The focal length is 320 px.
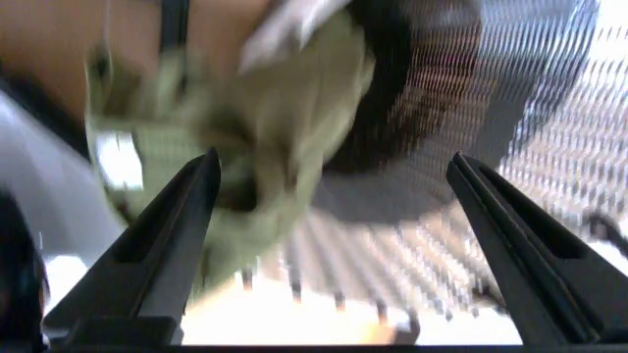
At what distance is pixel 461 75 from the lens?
1.907 feet

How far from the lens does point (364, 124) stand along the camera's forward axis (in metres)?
0.71

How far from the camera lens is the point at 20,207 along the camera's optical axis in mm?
317

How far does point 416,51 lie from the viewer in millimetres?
663

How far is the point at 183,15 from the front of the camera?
49.0 centimetres

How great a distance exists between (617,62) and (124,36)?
66.8 centimetres

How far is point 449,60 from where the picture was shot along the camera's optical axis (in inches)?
23.96

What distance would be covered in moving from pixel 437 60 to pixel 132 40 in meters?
0.55

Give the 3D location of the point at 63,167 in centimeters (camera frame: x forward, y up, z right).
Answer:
(31.5, 1.1, -25.1)

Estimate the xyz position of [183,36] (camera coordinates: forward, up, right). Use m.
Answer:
(0.504, 0.227, -0.208)

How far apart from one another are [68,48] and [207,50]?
201 millimetres

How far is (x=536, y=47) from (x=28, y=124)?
0.63m

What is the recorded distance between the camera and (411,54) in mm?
670

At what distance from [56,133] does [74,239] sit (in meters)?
0.12

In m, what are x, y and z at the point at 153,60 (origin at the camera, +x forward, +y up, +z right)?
(0.512, 0.193, -0.259)

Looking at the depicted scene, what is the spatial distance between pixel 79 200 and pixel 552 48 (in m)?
0.63

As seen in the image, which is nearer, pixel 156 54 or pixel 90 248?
pixel 90 248

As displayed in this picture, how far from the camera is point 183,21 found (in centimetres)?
49.4

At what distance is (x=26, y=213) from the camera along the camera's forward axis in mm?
321
